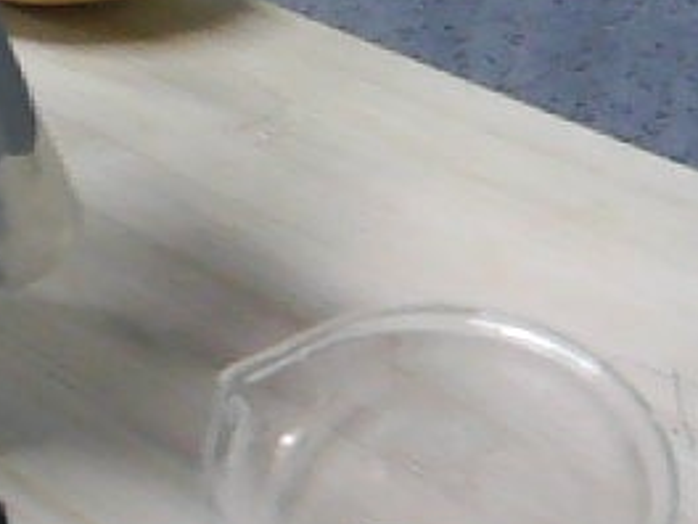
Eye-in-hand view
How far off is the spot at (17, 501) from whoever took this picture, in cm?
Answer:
20.8 centimetres
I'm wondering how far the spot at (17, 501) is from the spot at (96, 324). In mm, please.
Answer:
44 millimetres
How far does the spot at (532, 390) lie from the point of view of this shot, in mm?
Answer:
166 millimetres
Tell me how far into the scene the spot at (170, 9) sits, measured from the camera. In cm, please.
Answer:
34.6 centimetres
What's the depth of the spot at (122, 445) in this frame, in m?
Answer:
0.218 metres
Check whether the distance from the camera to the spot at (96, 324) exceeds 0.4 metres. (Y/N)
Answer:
N
